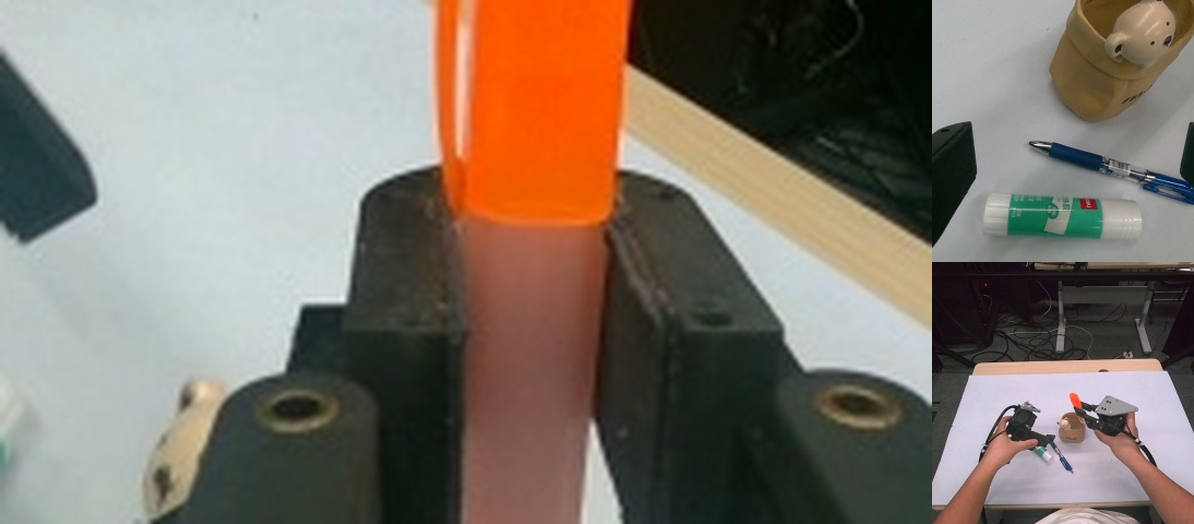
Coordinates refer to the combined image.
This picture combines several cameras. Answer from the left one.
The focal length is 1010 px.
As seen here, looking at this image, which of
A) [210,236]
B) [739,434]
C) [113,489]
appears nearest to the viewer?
[739,434]

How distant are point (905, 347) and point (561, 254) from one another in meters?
0.327

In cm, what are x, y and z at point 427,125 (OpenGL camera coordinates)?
(-1.8, 6.1, -44.2)

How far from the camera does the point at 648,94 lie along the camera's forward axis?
0.552 meters

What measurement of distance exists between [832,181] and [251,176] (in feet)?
4.939

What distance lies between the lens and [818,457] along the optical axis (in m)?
0.063

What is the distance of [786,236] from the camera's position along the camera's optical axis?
0.460 m

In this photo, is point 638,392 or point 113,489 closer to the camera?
point 638,392

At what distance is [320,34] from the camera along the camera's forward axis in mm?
497

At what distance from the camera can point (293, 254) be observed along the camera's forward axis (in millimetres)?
353

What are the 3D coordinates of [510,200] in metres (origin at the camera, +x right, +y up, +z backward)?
(0.004, 0.005, -0.084)

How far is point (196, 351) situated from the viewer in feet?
1.004

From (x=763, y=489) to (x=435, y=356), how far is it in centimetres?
2.5

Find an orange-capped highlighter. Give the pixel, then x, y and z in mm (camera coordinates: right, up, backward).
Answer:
[542, 107], at (6, 12, -80)

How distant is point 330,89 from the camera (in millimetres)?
455

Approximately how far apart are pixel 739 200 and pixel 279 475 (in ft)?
1.443

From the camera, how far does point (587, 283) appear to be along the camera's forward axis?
0.287 ft

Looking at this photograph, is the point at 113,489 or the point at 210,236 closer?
the point at 113,489
